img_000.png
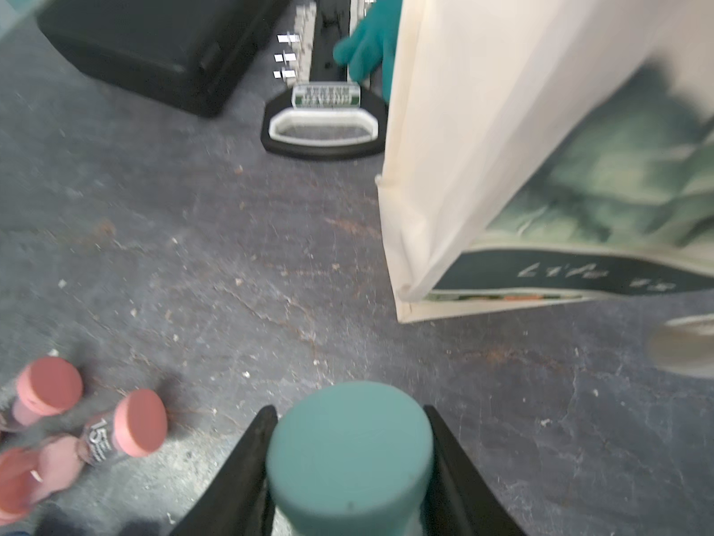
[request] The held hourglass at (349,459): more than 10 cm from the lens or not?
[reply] No.
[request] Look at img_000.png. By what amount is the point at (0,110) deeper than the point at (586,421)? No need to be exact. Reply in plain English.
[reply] It's 10 cm deeper.
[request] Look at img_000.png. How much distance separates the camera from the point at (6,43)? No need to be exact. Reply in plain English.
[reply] Somewhere near 37 cm.
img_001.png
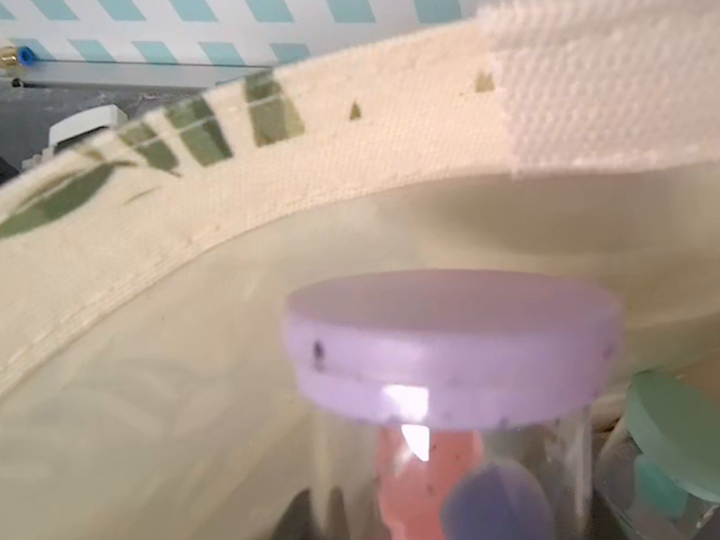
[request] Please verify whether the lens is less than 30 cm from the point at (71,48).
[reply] No.
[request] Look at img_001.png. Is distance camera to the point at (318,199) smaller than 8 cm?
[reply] No.
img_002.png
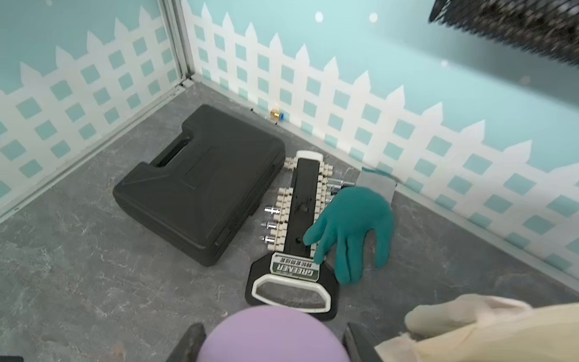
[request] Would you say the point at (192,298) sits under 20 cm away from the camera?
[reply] No.
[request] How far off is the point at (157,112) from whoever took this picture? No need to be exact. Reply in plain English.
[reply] Somewhere near 62 cm.
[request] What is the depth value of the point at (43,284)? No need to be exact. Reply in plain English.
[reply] Somewhere near 40 cm.
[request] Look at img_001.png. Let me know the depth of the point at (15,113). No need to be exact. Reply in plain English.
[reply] The point at (15,113) sits about 50 cm away.
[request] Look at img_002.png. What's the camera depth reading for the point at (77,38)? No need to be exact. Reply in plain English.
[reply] Roughly 51 cm from the viewpoint.
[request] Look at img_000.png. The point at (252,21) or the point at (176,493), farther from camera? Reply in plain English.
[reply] The farther one is the point at (252,21).
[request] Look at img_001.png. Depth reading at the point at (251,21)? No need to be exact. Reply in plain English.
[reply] It's about 43 cm away.
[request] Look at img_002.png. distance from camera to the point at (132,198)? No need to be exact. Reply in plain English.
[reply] 42 cm, roughly.
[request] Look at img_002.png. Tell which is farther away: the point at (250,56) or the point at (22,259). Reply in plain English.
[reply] the point at (250,56)
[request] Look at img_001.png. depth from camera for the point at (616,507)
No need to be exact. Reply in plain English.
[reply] Looks like 21 cm.
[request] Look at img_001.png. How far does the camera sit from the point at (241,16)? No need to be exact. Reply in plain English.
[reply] Looks like 43 cm.
